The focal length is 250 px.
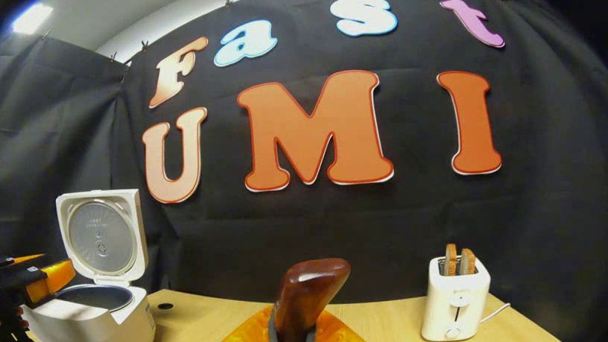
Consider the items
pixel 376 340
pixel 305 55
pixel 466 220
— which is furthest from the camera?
pixel 305 55

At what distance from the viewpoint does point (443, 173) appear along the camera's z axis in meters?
0.532

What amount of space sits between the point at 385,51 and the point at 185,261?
976mm

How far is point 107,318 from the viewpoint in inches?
7.93

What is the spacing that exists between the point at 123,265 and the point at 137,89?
2.863 feet

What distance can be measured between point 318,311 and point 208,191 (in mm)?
652

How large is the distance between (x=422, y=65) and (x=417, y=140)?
9.95 inches

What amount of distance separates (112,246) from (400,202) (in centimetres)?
69.5

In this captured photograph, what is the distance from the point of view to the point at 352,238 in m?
0.582

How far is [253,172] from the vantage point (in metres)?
0.638

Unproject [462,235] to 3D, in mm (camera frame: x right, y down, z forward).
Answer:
(426, 175, 517)

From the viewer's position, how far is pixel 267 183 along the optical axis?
24.73 inches

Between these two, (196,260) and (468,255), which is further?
(196,260)

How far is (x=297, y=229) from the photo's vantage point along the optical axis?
612 mm

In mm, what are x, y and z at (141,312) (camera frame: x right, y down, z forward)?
(-331, 315, 321)

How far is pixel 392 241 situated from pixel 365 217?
4.08 inches

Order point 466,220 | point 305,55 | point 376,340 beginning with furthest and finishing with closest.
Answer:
point 305,55, point 466,220, point 376,340

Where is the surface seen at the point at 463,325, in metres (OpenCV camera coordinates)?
(0.334, 0.332, 0.303)

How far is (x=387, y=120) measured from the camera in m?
0.564

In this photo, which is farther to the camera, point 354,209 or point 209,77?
point 209,77

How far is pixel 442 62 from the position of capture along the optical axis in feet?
1.760

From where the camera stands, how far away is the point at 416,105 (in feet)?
1.794

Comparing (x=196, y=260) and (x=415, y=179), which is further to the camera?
(x=196, y=260)
